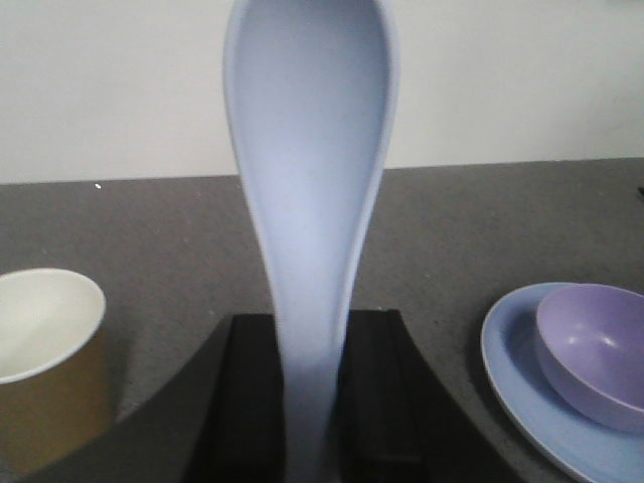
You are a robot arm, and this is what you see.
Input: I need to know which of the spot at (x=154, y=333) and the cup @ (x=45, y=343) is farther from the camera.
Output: the spot at (x=154, y=333)
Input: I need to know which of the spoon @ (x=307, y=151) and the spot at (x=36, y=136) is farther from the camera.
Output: the spot at (x=36, y=136)
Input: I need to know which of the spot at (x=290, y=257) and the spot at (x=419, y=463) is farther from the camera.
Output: the spot at (x=290, y=257)
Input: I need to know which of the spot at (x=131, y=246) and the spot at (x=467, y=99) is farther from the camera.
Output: the spot at (x=467, y=99)
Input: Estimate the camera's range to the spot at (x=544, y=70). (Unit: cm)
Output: roughly 70.7 centimeters
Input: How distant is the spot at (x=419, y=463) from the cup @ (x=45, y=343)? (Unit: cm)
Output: roughly 32.2 centimeters
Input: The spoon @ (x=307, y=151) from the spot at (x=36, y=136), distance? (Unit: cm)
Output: roughly 62.6 centimeters
